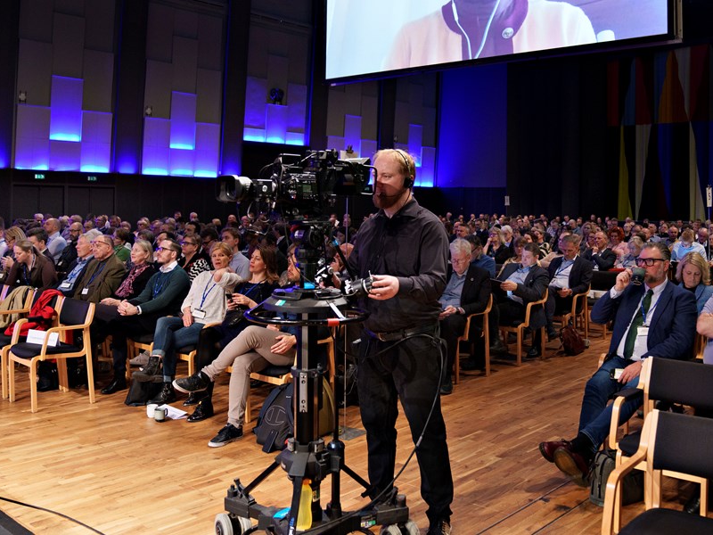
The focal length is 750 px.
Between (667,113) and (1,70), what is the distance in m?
15.1

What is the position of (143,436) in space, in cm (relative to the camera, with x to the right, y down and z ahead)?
(-128, 102, 456)

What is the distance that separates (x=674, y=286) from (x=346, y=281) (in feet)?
7.91

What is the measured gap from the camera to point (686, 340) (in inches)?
151

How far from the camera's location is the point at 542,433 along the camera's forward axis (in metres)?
4.56

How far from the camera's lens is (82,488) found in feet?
12.2

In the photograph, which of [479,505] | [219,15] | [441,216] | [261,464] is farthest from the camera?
[441,216]

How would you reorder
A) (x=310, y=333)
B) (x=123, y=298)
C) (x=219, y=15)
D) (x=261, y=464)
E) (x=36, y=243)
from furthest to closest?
(x=219, y=15)
(x=36, y=243)
(x=123, y=298)
(x=261, y=464)
(x=310, y=333)

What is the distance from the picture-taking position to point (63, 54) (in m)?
14.3

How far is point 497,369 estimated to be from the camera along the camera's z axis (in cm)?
640

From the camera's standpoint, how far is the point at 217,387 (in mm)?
5850

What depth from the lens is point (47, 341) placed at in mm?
5178

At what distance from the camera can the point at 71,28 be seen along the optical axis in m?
14.3

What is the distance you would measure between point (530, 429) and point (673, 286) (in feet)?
4.24

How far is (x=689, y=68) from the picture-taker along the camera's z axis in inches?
716

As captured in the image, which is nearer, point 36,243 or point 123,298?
point 123,298

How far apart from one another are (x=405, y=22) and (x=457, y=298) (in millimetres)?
4867

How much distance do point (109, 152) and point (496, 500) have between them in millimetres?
13267

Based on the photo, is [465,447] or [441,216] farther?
[441,216]

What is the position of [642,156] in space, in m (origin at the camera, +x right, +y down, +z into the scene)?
(7.38, -2.87, 19.04)

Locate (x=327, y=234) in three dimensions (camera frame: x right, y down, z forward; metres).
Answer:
(-0.09, -0.11, 2.45)

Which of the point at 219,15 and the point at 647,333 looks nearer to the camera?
the point at 647,333

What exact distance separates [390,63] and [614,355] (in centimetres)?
665
